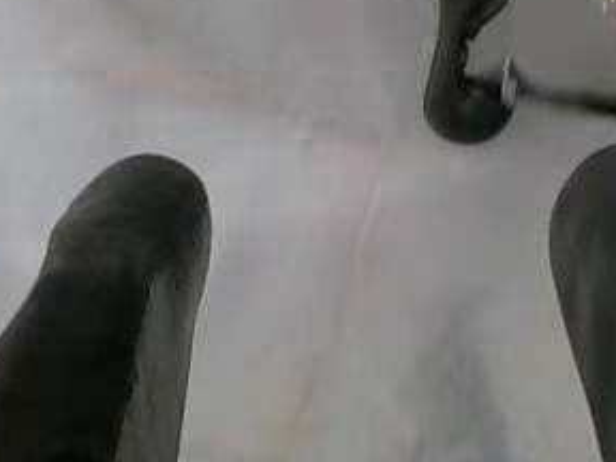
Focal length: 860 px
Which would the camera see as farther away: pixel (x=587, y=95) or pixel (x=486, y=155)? Pixel (x=486, y=155) is the farther one.
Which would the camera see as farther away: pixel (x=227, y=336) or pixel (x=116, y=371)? Pixel (x=227, y=336) is the farther one.
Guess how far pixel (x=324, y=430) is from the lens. I'd estimate 646 mm.
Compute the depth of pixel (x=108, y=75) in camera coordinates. 579 mm or so.
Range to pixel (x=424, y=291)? Estimated at 619 mm.
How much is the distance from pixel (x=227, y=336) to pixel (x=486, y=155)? My estimate is 224 mm.
